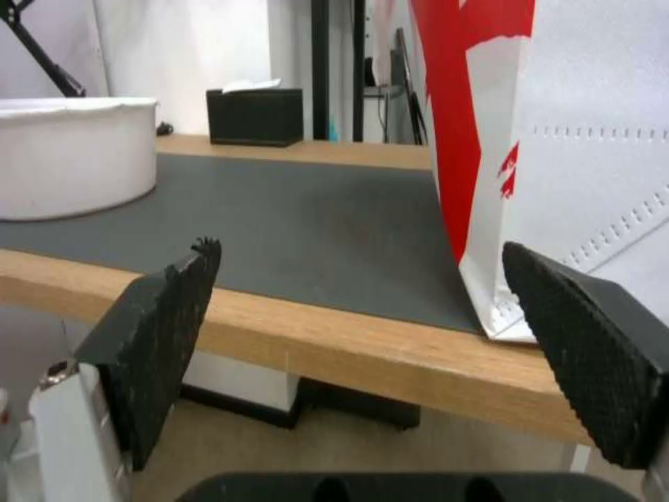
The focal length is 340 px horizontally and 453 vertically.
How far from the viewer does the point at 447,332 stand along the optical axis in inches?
8.78

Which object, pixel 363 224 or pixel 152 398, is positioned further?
pixel 363 224

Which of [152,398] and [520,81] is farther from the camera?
[520,81]

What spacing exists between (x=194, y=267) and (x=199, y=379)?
4.436 feet

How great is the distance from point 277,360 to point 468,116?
0.171m

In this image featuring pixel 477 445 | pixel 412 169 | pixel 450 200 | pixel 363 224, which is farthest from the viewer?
pixel 477 445

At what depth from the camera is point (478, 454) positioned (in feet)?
3.822

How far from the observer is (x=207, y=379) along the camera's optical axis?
130.1cm

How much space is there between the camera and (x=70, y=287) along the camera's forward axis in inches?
11.34

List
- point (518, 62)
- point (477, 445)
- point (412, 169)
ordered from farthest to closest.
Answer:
point (477, 445)
point (412, 169)
point (518, 62)

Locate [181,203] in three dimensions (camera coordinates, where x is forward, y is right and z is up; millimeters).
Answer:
(450, -207, 52)

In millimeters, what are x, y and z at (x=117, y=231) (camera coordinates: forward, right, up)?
(376, -246, 21)

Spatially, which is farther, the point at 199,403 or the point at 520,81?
the point at 199,403

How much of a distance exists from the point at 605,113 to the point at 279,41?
87.8cm

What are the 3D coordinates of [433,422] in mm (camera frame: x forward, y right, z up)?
(1264, 361, -467)

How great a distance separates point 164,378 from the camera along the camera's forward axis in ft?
0.282

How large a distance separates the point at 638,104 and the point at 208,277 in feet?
0.679

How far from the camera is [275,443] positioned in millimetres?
1196

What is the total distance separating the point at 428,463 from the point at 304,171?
0.911 meters

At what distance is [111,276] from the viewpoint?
0.298 metres

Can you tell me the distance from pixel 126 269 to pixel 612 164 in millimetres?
360

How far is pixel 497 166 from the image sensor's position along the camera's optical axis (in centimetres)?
19.1

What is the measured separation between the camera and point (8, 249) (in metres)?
0.345
